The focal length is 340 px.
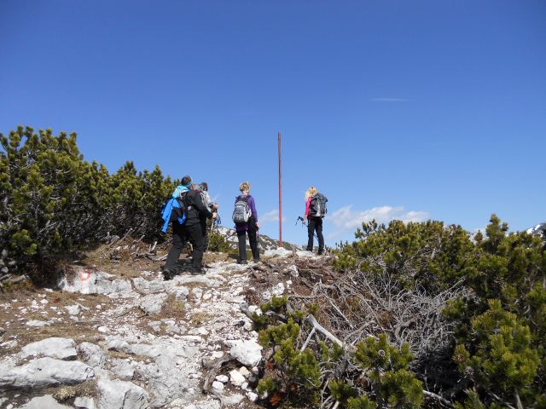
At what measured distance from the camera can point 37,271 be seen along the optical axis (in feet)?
20.1

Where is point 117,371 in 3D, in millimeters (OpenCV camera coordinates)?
(-1744, 1869, 3818)

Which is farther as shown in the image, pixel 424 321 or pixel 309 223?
pixel 309 223

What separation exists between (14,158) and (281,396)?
5.98 m

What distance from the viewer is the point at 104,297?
618 centimetres

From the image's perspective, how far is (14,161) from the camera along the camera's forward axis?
19.8 ft

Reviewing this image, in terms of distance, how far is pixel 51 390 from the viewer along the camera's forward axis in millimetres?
3375

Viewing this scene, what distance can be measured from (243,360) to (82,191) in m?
5.22

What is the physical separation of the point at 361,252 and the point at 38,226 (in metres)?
5.77

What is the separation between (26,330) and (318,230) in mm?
7240

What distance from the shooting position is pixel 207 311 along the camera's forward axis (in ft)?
18.9

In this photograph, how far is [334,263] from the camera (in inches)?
231

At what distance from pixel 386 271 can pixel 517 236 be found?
2.29 m

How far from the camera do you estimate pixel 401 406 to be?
9.70ft

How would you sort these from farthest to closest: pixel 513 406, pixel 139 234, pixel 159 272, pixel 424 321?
pixel 139 234 > pixel 159 272 > pixel 424 321 > pixel 513 406

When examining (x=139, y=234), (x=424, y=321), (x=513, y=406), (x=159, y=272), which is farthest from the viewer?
(x=139, y=234)

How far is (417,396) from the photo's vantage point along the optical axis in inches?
111

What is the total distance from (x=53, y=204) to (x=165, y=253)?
376 cm

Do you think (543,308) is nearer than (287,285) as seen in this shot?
Yes

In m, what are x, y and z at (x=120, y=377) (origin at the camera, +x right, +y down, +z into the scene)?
(-1.67, 1.90, 3.73)

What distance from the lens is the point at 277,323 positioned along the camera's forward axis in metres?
4.78

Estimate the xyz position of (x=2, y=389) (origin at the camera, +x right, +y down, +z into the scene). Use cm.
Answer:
(-261, 179, 328)

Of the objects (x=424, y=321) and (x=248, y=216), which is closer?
(x=424, y=321)
